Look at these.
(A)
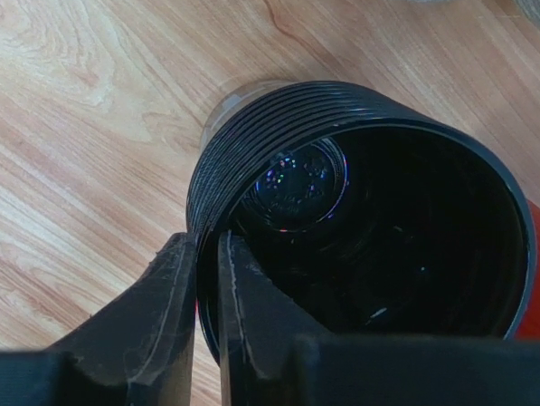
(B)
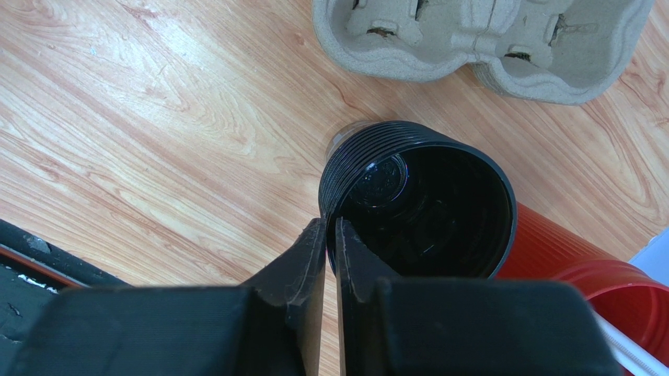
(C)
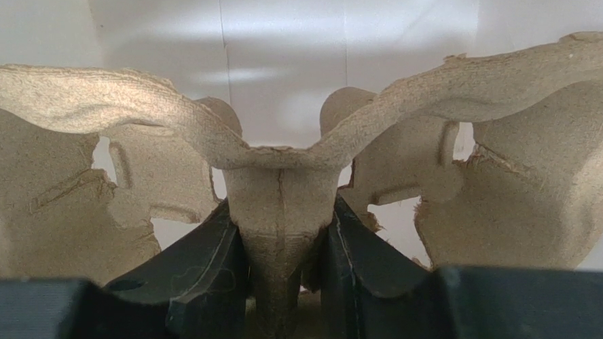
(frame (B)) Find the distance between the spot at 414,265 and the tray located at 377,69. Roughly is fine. 12 cm
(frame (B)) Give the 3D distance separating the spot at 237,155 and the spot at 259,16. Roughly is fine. 11 cm
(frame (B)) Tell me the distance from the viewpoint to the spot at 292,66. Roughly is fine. 26 cm
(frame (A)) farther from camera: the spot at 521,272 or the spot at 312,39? the spot at 312,39
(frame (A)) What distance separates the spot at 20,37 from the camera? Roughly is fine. 25 cm
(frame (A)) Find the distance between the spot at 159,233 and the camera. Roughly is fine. 30 cm
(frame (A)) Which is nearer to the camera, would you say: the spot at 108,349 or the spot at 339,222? the spot at 108,349
